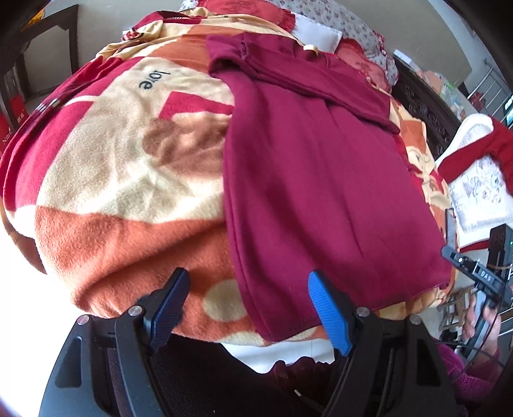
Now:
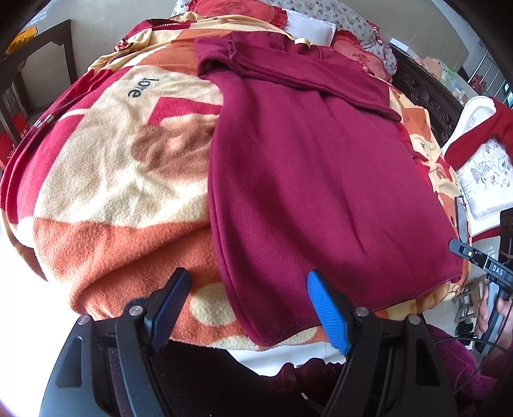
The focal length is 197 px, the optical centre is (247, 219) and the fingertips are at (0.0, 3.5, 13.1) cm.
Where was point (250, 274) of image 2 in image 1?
[262, 272]
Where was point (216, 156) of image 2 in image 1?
[231, 157]
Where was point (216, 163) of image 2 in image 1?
[231, 164]
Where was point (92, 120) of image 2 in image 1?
[101, 108]
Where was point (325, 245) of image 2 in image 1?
[329, 248]
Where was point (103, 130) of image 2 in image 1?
[113, 119]
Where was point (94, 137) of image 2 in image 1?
[104, 126]
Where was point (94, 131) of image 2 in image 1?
[103, 120]
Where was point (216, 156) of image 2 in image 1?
[230, 157]
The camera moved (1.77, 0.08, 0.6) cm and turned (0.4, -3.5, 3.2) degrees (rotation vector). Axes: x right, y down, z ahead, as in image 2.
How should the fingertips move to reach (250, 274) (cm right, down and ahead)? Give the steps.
In image 1: (262, 272)
Lens distortion: small
With the camera's turn undone = (262, 272) rotated by (-0.4, 3.5, -3.2) degrees = (277, 273)
Disparity in x = 277 - 250 = 27 px
Pixels from centre = 277 - 247 = 30 px
Depth = (focal length * move right - pixels from centre * move ahead) / disparity = (197 * 1.77 - 30 * 0.6) / 27 = (348.69 - 18) / 27 = 330.69 / 27 = 12.2 cm
Right of the camera: about 0.1 cm
Down from the camera: about 3.6 cm
Offset = (right, down, depth) - fingertips = (0.1, 3.6, 12.2) - (0.0, 3.5, 13.1) = (0.1, 0.1, -0.9) cm
Between the fingers? yes
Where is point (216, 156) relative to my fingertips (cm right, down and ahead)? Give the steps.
In image 1: (231, 157)
Lens distortion: small
With the camera's turn undone = (231, 157) rotated by (-0.4, 3.5, -3.2) degrees = (240, 159)
Disparity in x = 240 - 216 = 24 px
Pixels from centre = 240 - 247 = -7 px
Depth = (focal length * move right - pixels from centre * move ahead) / disparity = (197 * 1.77 - (-7) * 0.6) / 24 = (348.69 - (-4.2)) / 24 = 352.89 / 24 = 14.7 cm
Right of the camera: about -2.4 cm
Down from the camera: about -4.9 cm
Offset = (right, down, depth) - fingertips = (-2.4, -4.9, 14.7) - (0.0, 3.5, 13.1) = (-2.4, -8.4, 1.6) cm
Between the fingers? no
